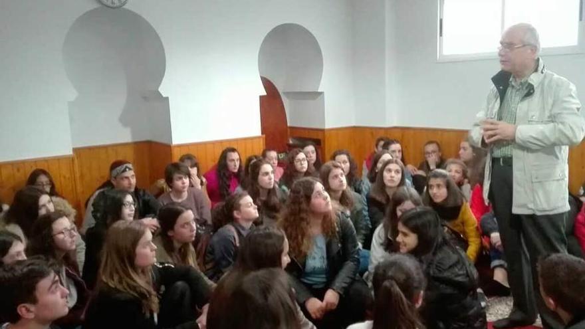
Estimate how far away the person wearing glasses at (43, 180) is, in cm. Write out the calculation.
Edge pixels: (26, 180), (60, 196)
Actual size ≈ 33.2 cm
Apparent size = √((60 - 26)² + (196 - 180)²) = 38 px
Focal length ≈ 520 px
Depth = focal length · actual size / apparent size = 520 · 33.2 / 38 = 454.3 cm
